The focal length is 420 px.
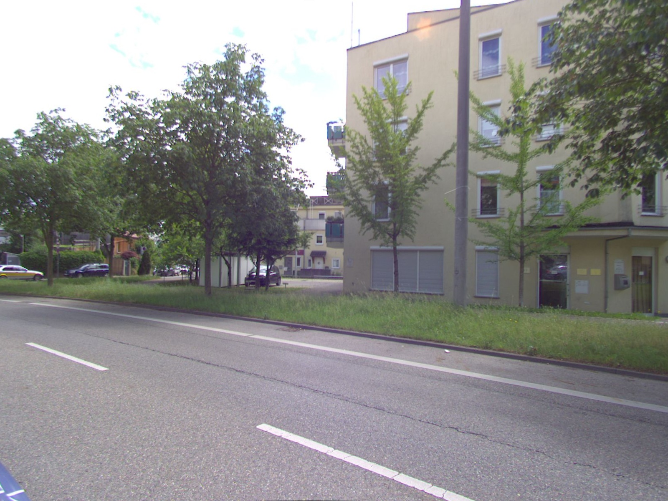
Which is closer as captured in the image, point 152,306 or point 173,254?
point 152,306

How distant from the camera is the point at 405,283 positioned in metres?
19.5

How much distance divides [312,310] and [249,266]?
2003 centimetres

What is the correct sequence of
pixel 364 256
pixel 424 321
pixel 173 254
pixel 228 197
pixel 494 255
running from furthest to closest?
pixel 173 254
pixel 364 256
pixel 494 255
pixel 228 197
pixel 424 321

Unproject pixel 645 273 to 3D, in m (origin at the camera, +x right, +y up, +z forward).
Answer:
(11.56, -0.82, 16.13)

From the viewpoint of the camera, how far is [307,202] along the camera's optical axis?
13.4 m

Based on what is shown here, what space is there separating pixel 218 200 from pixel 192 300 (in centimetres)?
342

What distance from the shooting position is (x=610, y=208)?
15096mm

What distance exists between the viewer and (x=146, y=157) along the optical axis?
1203 centimetres

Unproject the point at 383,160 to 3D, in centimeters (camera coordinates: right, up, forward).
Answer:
(192, 347, 1661)

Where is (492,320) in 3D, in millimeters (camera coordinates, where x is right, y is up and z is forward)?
(3433, -1470, 9279)

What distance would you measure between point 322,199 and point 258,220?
130 feet

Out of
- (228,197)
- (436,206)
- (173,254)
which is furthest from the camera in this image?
(173,254)

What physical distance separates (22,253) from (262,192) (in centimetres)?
3629

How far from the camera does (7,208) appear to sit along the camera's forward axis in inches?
732

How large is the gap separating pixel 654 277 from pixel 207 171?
16709 millimetres

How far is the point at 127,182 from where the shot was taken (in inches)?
506

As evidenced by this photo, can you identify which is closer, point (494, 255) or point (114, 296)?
point (114, 296)

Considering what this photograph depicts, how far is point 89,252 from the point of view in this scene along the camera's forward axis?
40895mm

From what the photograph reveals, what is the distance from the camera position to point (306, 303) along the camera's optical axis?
12.5m

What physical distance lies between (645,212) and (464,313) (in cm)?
1165

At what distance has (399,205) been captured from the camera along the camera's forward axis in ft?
53.5
